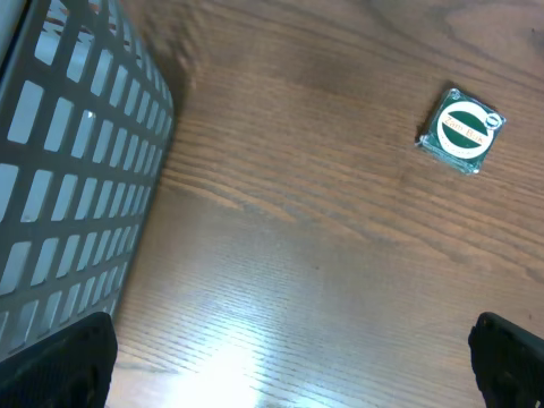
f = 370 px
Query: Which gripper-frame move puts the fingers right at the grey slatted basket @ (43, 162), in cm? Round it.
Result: left: 12 cm, up: 1 cm, forward: 10 cm
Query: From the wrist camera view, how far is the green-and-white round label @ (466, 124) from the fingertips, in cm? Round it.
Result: roughly 33 cm
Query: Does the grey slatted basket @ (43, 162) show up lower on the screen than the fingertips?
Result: no
